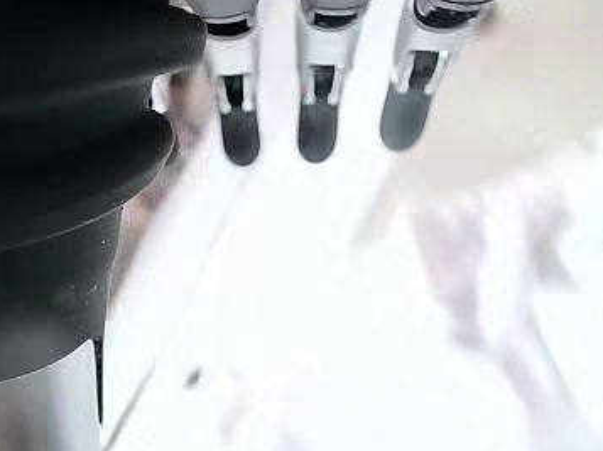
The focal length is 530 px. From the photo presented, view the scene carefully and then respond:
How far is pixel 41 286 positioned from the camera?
0.061m

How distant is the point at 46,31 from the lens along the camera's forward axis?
47 millimetres

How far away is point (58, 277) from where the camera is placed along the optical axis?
0.062 m

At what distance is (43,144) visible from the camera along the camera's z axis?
53 millimetres

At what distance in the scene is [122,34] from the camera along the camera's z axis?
5.4 centimetres

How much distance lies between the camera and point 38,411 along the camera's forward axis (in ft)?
0.225

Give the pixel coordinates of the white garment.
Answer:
(431, 436)

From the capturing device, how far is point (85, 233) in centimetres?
6.2

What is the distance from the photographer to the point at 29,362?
2.56 inches
